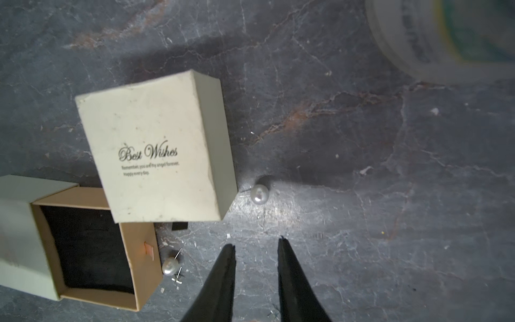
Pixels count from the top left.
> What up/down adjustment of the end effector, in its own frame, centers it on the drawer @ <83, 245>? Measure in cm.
The TCP, moving up or down in the gripper's frame to center on the drawer @ <83, 245>, needs to go 5.0 centimetres down.
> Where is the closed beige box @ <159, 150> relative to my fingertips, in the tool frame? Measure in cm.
Move 5.5 centimetres to the left, 4.4 centimetres up and 3.1 centimetres forward.
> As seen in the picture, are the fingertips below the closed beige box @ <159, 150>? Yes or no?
Yes.
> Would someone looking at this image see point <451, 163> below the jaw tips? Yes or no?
No.
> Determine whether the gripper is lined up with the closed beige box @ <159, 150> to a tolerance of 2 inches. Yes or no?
No.
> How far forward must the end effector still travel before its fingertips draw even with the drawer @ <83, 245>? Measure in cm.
The drawer @ <83, 245>: 4.6 centimetres.
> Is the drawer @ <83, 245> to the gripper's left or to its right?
My answer: left.
